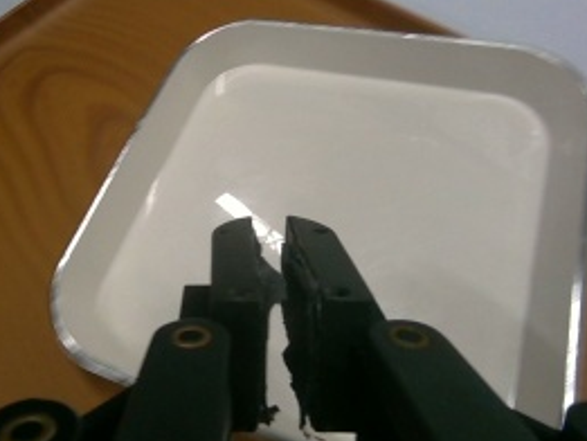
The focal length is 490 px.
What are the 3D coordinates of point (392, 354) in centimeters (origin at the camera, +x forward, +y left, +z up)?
(6.8, -1.3, -1.8)

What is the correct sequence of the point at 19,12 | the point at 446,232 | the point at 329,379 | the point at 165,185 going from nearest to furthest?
the point at 329,379
the point at 446,232
the point at 165,185
the point at 19,12

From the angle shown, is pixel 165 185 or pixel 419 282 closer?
pixel 419 282

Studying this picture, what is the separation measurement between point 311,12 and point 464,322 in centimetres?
15.5

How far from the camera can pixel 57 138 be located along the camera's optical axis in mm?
212

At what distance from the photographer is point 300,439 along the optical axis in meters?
0.139

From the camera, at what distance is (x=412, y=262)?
16.5cm

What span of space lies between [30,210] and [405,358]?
0.180 m

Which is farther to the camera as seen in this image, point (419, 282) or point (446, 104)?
point (446, 104)

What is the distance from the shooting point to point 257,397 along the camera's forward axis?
75 mm

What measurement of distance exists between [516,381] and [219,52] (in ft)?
0.557

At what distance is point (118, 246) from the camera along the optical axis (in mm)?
179

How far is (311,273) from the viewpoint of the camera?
0.271 feet

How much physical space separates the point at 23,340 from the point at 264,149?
116 mm

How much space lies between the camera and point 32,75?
236 millimetres

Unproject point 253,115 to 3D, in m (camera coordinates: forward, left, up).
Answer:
(0.204, 0.017, 0.044)

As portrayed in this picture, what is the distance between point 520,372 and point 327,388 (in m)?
0.092

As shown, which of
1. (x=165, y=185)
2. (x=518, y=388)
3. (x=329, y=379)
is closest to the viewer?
(x=329, y=379)

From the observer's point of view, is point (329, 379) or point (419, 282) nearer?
point (329, 379)

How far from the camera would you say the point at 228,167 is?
0.633 ft

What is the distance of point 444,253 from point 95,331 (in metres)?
0.121

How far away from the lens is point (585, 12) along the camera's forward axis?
21.6 centimetres

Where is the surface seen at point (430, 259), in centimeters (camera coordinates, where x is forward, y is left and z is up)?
(16.5, -4.4, -1.3)
